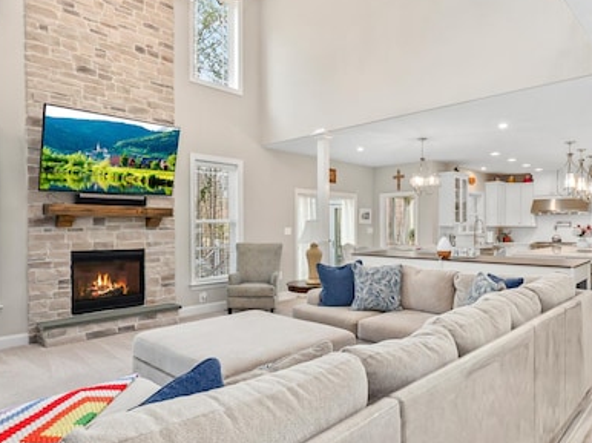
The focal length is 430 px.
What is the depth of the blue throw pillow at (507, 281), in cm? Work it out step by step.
Edge pixels: (486, 274), (524, 279)
Real span ≈ 28.7 cm
Span in the image = √((524 − 486)² + (279 − 274)²) = 38 px
Depth = focal length × real span / span in the image = 430 × 28.7 / 38 = 324.8 cm
